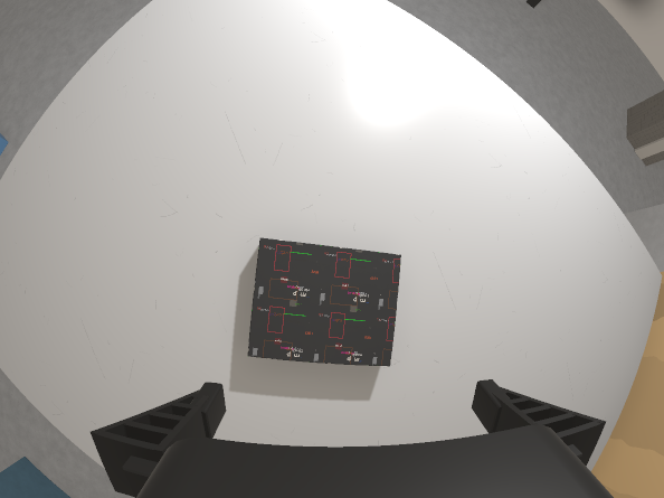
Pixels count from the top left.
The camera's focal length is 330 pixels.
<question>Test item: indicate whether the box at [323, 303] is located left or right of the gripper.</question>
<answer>Left, I think.</answer>
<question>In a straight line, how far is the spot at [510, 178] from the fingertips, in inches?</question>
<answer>About 16.1 inches straight-line.</answer>
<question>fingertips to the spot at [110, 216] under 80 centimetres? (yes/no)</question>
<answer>yes</answer>
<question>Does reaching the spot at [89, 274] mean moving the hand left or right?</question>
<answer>Hmm, left.</answer>
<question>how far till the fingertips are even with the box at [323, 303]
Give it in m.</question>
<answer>About 0.202 metres, forward only.</answer>
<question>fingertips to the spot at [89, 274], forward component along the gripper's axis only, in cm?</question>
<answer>Approx. 19.3 centimetres.</answer>
